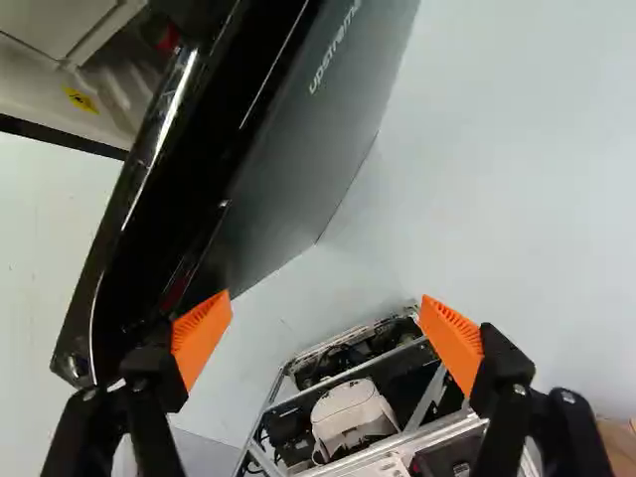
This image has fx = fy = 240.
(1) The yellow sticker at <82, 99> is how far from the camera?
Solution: 0.260 metres.
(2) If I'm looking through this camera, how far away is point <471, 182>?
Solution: 0.841 metres.
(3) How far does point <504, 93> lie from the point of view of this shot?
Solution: 0.803 metres.
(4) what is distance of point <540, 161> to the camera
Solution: 0.816 metres.
